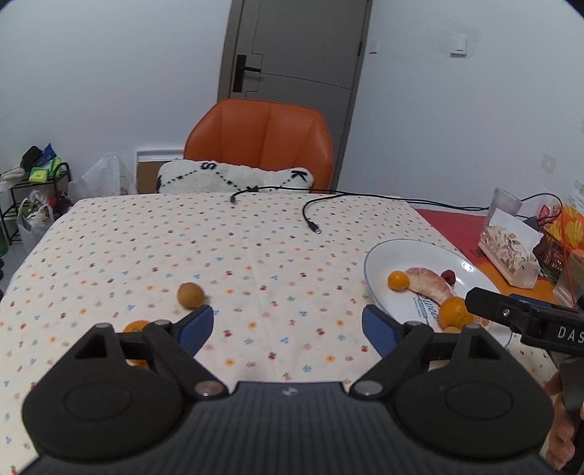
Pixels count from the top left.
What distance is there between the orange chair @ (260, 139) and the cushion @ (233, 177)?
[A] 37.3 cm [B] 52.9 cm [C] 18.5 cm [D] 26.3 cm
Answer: C
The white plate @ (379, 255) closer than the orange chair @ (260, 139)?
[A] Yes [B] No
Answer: A
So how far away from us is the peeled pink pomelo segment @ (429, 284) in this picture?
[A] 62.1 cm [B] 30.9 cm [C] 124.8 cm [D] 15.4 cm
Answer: B
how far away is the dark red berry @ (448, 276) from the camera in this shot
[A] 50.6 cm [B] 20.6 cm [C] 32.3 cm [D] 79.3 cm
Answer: C
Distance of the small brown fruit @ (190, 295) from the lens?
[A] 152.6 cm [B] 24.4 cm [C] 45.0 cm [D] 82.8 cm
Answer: B
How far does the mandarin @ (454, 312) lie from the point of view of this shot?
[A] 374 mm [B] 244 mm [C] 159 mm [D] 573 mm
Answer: B
